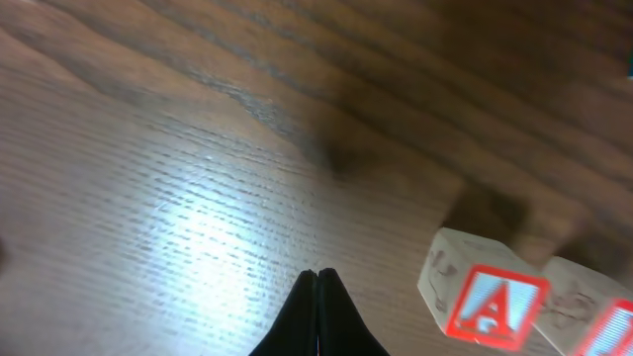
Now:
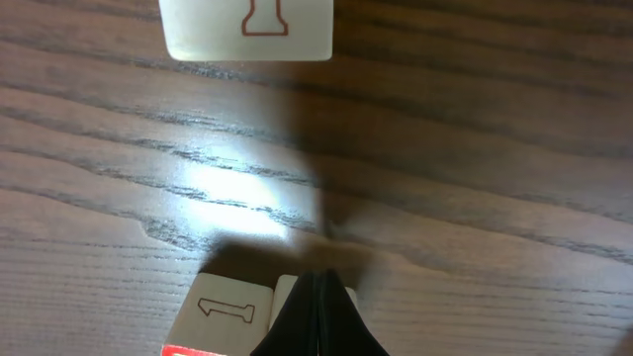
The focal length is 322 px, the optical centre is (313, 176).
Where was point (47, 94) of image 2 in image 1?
[488, 79]
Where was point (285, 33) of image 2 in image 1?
out of view
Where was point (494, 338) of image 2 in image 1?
out of view
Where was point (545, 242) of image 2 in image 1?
out of view
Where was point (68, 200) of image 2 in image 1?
[445, 164]
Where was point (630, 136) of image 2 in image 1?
out of view
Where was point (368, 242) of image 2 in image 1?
out of view
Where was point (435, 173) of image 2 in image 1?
out of view
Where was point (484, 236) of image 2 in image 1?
out of view
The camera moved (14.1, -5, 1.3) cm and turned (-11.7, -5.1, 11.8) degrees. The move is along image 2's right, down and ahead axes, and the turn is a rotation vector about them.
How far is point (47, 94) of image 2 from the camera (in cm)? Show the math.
In image 1: (488, 79)
Lens distortion: small
Corrected for the turn = (488, 79) rotated by (11.7, 5.1, -11.8) degrees = (513, -51)
Disparity in x = 513 - 47 = 466 px
Pixels from centre = 513 - 313 = 200 px
Depth = (focal length × move right - pixels from centre × move ahead) / disparity = (322 × 14.1 - 200 × 1.3) / 466 = (4540.2 - 260) / 466 = 4280.2 / 466 = 9.2 cm
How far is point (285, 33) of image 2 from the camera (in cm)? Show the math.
In image 1: out of view, so can't triangulate
Depth ≈ 5.6 cm
